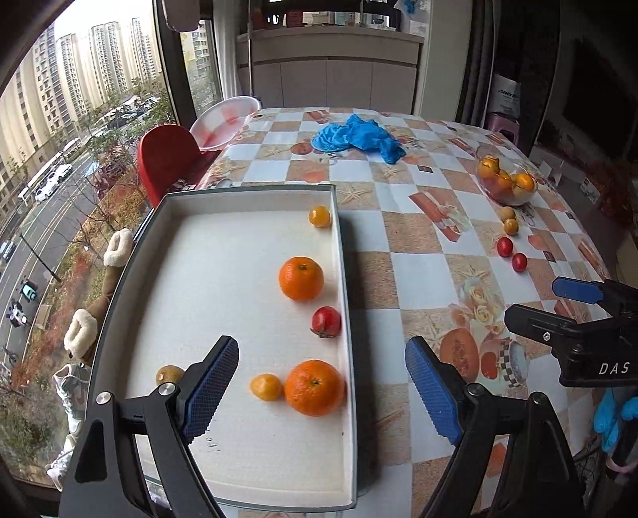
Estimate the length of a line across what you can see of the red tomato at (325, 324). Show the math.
Physical size ≈ 2.4 cm
Edge pixels: (325, 306), (325, 337)
Size in the image = 337 − 306 = 31 px
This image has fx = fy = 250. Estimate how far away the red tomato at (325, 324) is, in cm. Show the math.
Depth = focal length × physical size ÷ size in the image = 250 × 2.4 ÷ 31 = 19.4 cm
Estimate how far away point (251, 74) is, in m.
1.071
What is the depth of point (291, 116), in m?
0.499
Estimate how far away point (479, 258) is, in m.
0.243
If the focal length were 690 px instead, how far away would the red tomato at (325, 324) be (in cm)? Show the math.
Depth = focal length × physical size ÷ size in the image = 690 × 2.4 ÷ 31 = 53.4 cm
